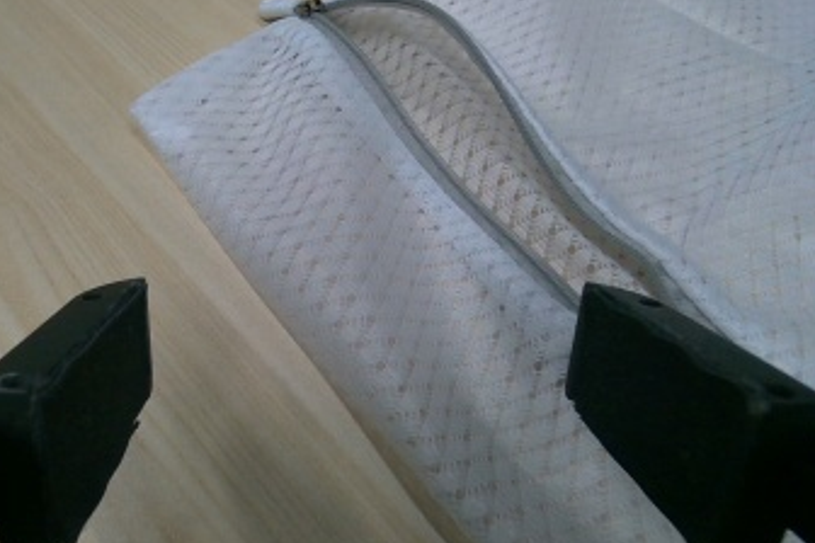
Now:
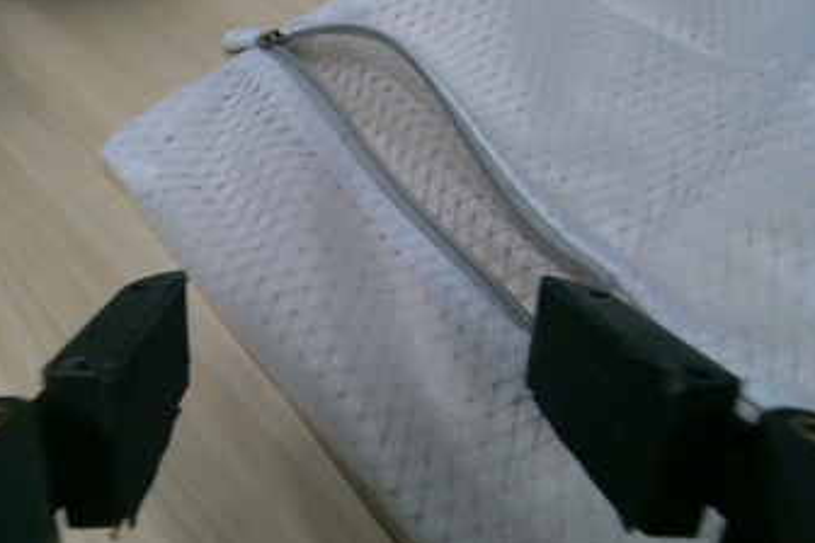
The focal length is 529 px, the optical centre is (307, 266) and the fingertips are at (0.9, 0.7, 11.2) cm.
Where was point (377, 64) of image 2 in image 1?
[417, 39]
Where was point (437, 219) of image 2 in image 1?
[478, 196]
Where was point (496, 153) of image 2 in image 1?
[543, 133]
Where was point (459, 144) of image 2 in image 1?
[503, 122]
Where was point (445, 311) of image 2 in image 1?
[485, 289]
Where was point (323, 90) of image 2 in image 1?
[364, 61]
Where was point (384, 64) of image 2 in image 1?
[425, 39]
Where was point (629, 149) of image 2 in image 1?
[674, 138]
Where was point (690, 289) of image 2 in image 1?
[736, 281]
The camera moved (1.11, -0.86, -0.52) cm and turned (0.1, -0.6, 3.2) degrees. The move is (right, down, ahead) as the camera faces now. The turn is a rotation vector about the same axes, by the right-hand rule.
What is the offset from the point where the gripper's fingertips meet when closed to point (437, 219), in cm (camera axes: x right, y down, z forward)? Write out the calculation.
Match in image 1: (478, 196)
Lens distortion: small
Without the rotation = (478, 196) rotated by (-0.1, 0.6, -3.2) degrees = (480, 187)
Disparity in x = 480 − 437 = 43 px
Pixels from centre = 480 − 307 = 173 px
Depth = (focal length × move right − pixels from centre × move ahead) / disparity = (529 × 1.11 − 173 × (-0.52)) / 43 = (587.19 − (-89.96)) / 43 = 677.15 / 43 = 15.7 cm
Right of the camera = (x − centre x) × depth / focal length = (437 − 307) × 15.7 / 529 = 3.9 cm
Down from the camera = (y − centre y) × depth / focal length = (219 − 266) × 15.7 / 529 = -1.4 cm
From the fingertips = (right, down, depth) − fingertips = (3.9, -1.4, 15.7) − (0.9, 0.7, 11.2) = (3.0, -2.1, 4.5) cm
If I closed now, would that point be between the fingertips? no
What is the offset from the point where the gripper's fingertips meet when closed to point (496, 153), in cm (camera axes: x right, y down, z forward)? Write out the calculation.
Match in image 1: (543, 133)
Lens distortion: small
Without the rotation = (543, 133) rotated by (-0.1, 0.6, -3.2) degrees = (542, 120)
Disparity in x = 542 − 496 = 46 px
Pixels from centre = 542 − 307 = 235 px
Depth = (focal length × move right − pixels from centre × move ahead) / disparity = (529 × 1.11 − 235 × (-0.52)) / 46 = (587.19 − (-122.2)) / 46 = 709.39 / 46 = 15.4 cm
Right of the camera = (x − centre x) × depth / focal length = (496 − 307) × 15.4 / 529 = 5.5 cm
Down from the camera = (y − centre y) × depth / focal length = (153 − 266) × 15.4 / 529 = -3.3 cm
From the fingertips = (right, down, depth) − fingertips = (5.5, -3.3, 15.4) − (0.9, 0.7, 11.2) = (4.6, -4.0, 4.2) cm
If I closed now, would that point be between the fingertips? no
